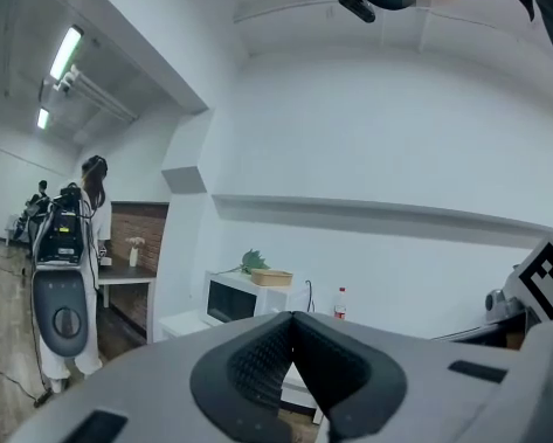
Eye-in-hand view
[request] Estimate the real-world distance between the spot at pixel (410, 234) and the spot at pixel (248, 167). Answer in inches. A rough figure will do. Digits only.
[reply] 42
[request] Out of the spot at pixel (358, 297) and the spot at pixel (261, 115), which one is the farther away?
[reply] spot at pixel (261, 115)
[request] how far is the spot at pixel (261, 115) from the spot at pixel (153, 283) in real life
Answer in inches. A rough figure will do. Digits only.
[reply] 65
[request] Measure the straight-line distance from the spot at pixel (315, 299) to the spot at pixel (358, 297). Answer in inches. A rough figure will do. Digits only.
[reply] 10
